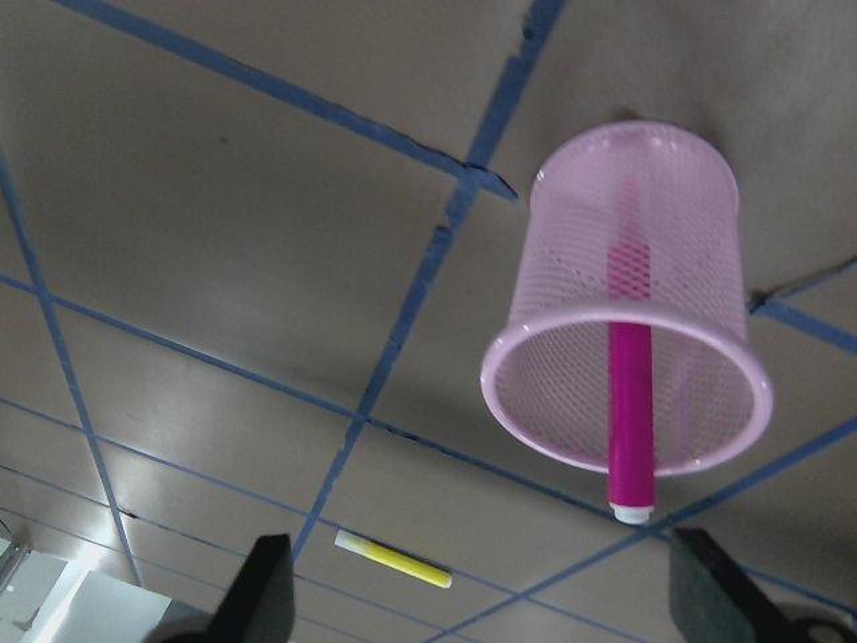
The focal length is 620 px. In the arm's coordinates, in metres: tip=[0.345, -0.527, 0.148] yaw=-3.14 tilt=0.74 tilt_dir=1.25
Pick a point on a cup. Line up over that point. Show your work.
Cup: pixel (577, 213)
Where the gripper would land: (559, 197)
Error right in the picture ≈ 0.009 m
Error up in the picture ≈ 0.028 m, after correcting for the viewing angle (in raw pixels, the point is below the landing spot)
Picture right, in the arm's axes = (cos(yaw), sin(yaw)) = (cos(-3.14), sin(-3.14)) = (-1.000, -0.002)
Picture up, in the arm's axes = (-sin(yaw), cos(yaw)) = (0.002, -1.000)
Move = error right × picture right + error up × picture up = 0.009 × (-1.000, -0.002) + 0.028 × (0.002, -1.000) = (-0.009, -0.028) m
Target = tip + move = (0.345, -0.527) + (-0.009, -0.028) = (0.336, -0.555) m
Length of the move = √((-0.009)² + (-0.028)²) = 0.029 m
Lined up to begin with (within 0.02 m)? 0.029 ≥ 0.02, so no
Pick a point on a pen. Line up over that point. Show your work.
Pen: pixel (627, 401)
Where the gripper would land: (559, 197)
Error right in the picture ≈ 0.037 m
Error up in the picture ≈ -0.014 m
Picture right, in the arm's axes = (cos(yaw), sin(yaw)) = (cos(-3.14), sin(-3.14)) = (-1.000, -0.002)
Picture up, in the arm's axes = (-sin(yaw), cos(yaw)) = (0.002, -1.000)
Move = error right × picture right + error up × picture up = 0.037 × (-1.000, -0.002) + (-0.014) × (0.002, -1.000) = (-0.037, 0.014) m
Target = tip + move = (0.345, -0.527) + (-0.037, 0.014) = (0.308, -0.513) m
Length of the move = √((-0.037)² + 0.014²) = 0.040 m
Lined up to begin with (within 0.02 m)? 0.040 ≥ 0.02, so no
